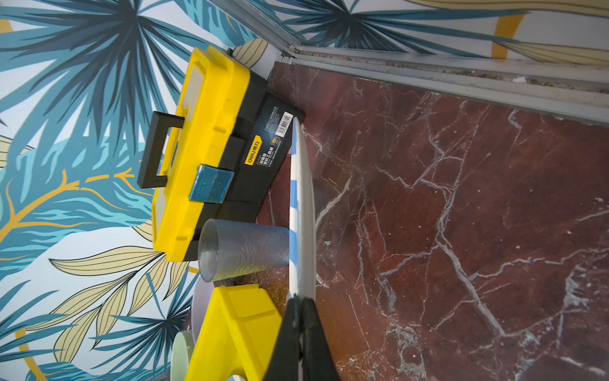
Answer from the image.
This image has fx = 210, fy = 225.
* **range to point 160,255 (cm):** 62.3
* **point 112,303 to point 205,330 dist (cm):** 43.3
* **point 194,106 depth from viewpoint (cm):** 31.3
